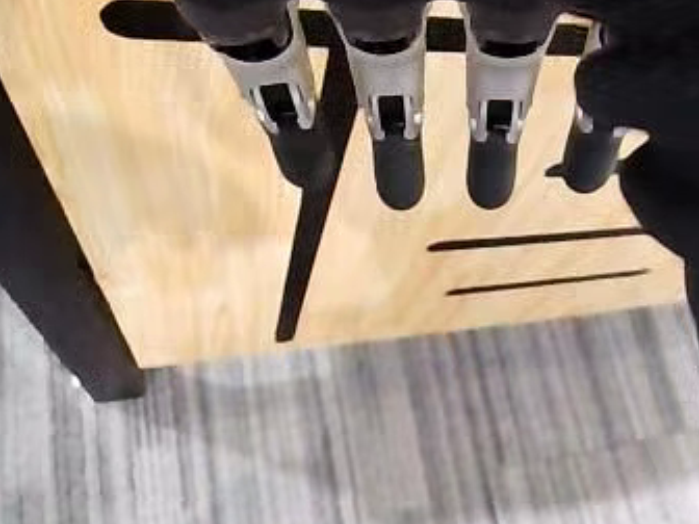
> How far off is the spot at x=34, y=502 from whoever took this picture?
I'd say 0.56 meters.
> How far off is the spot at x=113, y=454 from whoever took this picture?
I'd say 0.58 meters.
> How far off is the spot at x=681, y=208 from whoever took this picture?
I'd say 0.06 meters.
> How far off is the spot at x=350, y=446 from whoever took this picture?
I'd say 0.60 meters.
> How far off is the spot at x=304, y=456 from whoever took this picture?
I'd say 0.59 meters.
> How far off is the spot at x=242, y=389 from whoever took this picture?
I'd say 0.62 meters.
